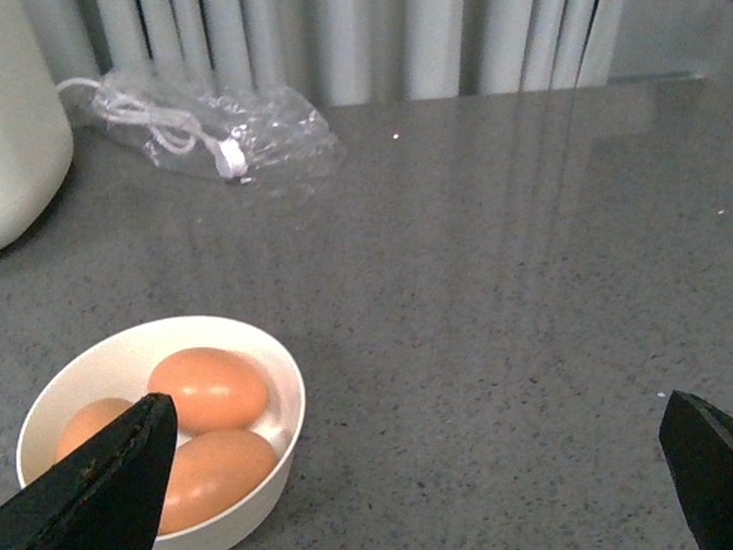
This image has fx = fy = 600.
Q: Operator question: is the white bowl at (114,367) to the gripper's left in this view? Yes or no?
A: yes
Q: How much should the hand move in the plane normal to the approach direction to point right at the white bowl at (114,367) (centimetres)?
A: 12.6 centimetres to the left and 11.1 centimetres down
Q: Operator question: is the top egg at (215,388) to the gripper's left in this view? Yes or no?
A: yes
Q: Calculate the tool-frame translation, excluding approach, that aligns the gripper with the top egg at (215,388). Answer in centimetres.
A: 7.5 centimetres to the left and 11.2 centimetres down
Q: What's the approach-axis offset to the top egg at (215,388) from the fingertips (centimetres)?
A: 13.5 centimetres
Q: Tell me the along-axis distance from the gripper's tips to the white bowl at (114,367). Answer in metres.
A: 0.150 metres
